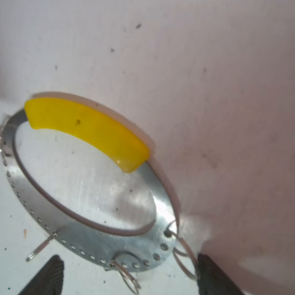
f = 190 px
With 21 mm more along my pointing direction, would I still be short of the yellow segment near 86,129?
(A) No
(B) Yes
B

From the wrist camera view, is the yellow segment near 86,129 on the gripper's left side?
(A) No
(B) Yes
B

